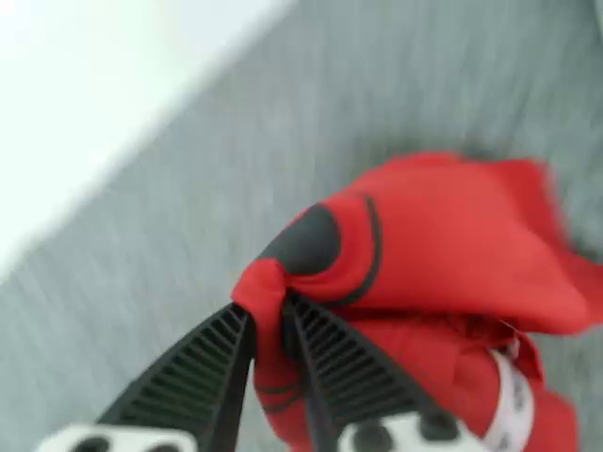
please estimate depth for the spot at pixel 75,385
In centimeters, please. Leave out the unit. 37.4
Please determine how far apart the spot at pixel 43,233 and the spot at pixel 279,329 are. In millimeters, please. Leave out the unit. 413
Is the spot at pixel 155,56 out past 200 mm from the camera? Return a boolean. True
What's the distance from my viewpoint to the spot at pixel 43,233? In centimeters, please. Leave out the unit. 44.4
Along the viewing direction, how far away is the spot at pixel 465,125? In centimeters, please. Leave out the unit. 34.4
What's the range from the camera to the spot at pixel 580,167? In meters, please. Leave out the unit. 0.306
